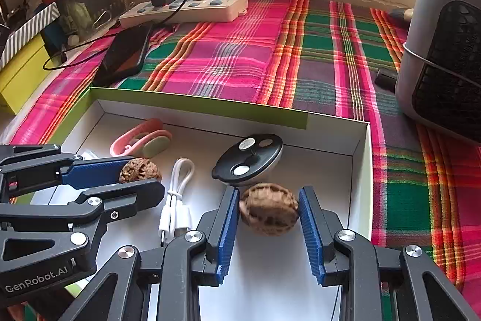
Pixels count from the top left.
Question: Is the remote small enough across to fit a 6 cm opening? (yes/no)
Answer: yes

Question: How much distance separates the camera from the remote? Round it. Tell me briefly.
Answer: About 13 cm from the camera.

